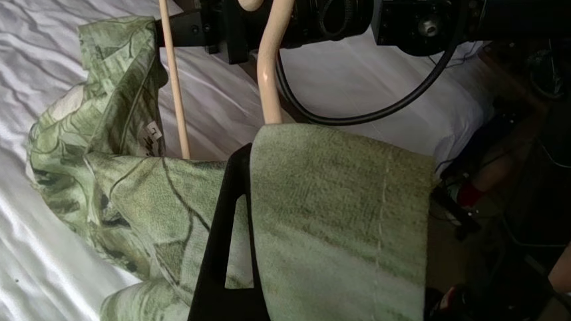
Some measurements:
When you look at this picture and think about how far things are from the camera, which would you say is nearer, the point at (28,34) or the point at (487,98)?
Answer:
point at (28,34)
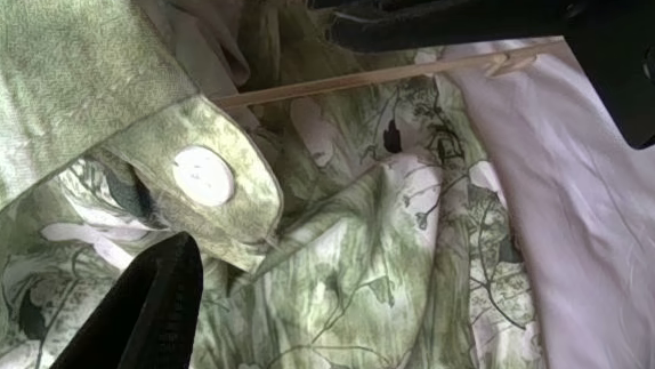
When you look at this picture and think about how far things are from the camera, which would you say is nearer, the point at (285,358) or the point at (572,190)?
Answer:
point at (285,358)
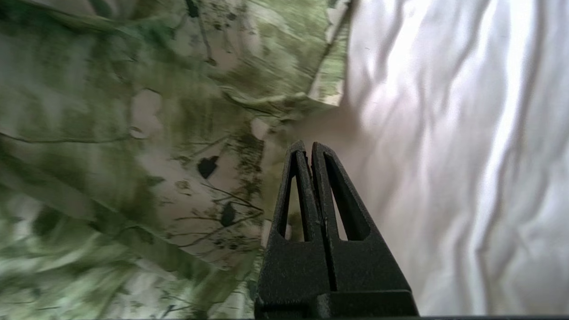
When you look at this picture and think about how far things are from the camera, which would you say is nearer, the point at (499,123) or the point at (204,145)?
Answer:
point at (204,145)
